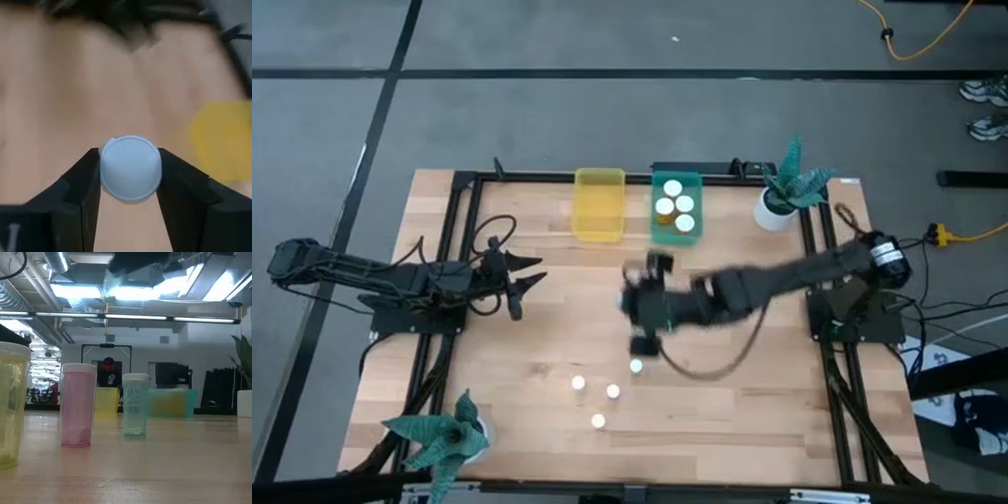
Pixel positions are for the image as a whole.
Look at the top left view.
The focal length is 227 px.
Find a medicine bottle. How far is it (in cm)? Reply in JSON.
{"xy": [130, 169], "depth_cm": 9.5}
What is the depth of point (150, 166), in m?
0.095
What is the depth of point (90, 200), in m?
0.075
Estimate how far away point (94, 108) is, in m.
0.388
